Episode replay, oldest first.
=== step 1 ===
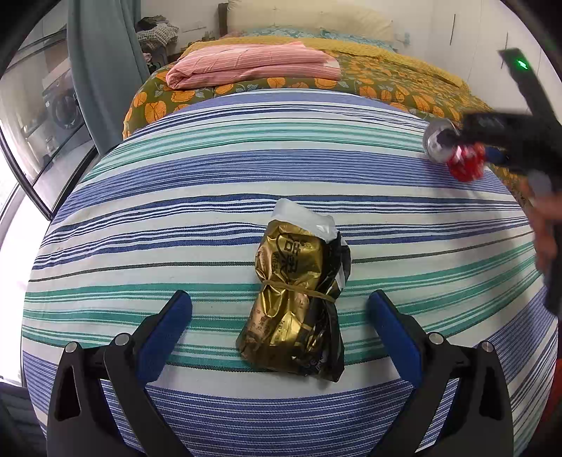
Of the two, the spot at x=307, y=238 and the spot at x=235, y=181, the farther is the spot at x=235, y=181.
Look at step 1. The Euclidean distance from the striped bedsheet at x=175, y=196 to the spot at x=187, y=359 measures 0.12 meters.
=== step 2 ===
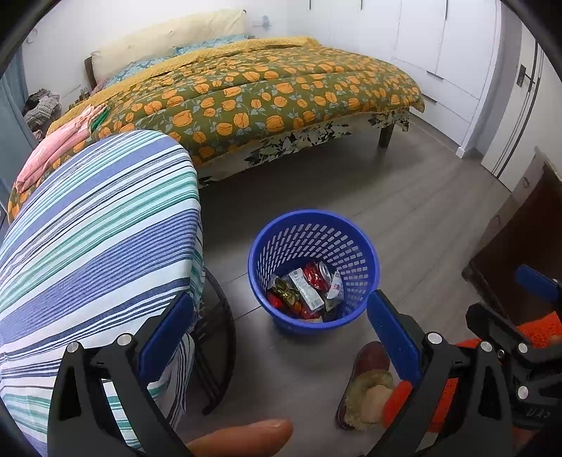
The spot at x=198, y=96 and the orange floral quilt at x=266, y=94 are 0.18 meters apart.
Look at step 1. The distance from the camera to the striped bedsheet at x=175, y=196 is 0.16 meters.
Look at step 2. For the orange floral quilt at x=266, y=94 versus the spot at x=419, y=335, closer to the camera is the spot at x=419, y=335.
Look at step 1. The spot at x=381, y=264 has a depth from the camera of 0.13 meters.
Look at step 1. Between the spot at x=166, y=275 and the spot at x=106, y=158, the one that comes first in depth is the spot at x=166, y=275.
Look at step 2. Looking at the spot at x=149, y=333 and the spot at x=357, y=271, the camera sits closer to the spot at x=149, y=333.
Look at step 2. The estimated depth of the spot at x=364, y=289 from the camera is 0.40 meters.
